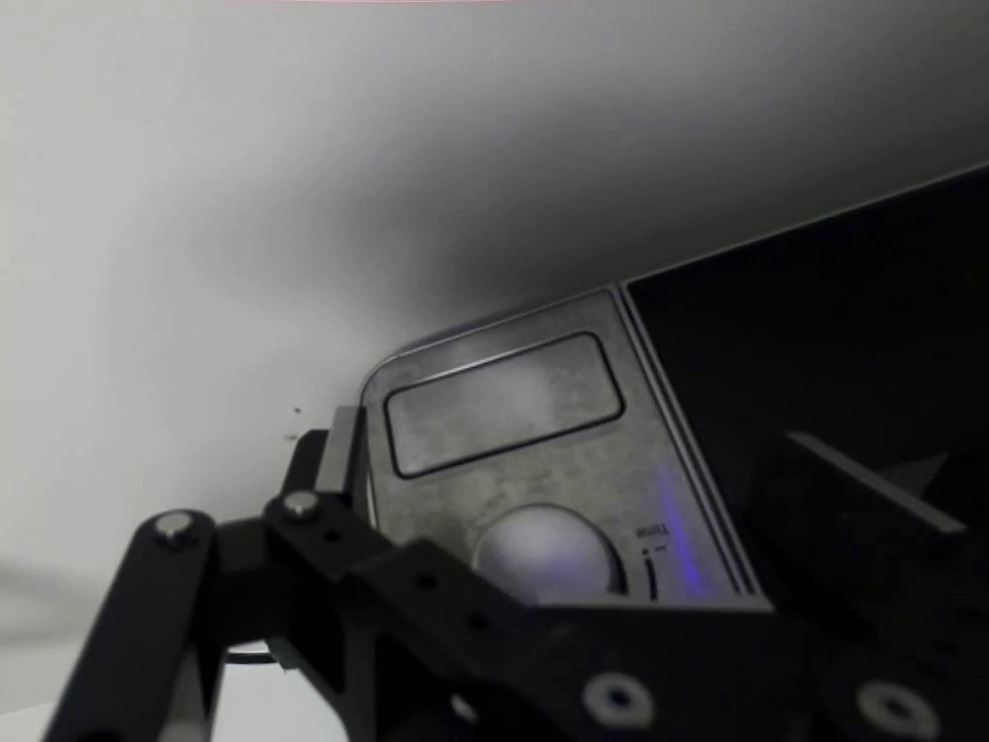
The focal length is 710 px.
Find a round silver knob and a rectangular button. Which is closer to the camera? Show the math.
Round silver knob: pixel (546, 551), depth ≈ 14.9 cm
Rectangular button: pixel (504, 404), depth ≈ 18.3 cm
Compare the depths: 14.9 < 18.3
Answer: round silver knob
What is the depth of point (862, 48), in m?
0.158
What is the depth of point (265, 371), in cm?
22.3
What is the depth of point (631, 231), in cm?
19.5
